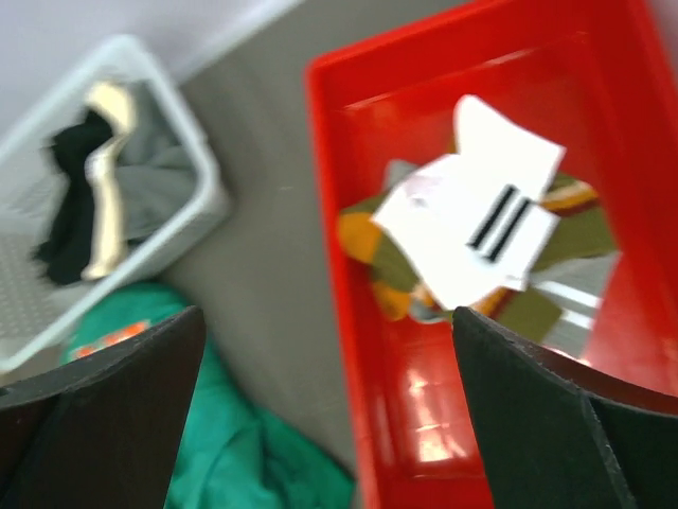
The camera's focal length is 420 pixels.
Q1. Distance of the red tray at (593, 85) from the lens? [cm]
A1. 40 cm, roughly.

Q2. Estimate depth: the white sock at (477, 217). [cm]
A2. It's 35 cm away.

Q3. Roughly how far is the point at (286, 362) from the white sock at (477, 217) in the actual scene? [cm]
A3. I get 25 cm.

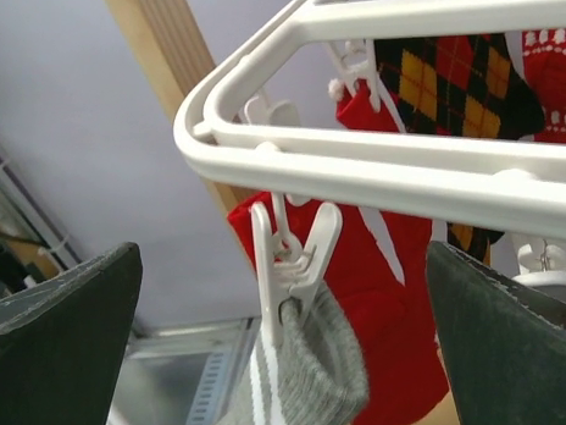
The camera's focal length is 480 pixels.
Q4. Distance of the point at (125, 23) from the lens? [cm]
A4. 22 cm, roughly.

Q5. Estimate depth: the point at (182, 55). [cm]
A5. It's 24 cm away.

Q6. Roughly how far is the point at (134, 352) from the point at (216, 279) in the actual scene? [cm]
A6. I get 21 cm.

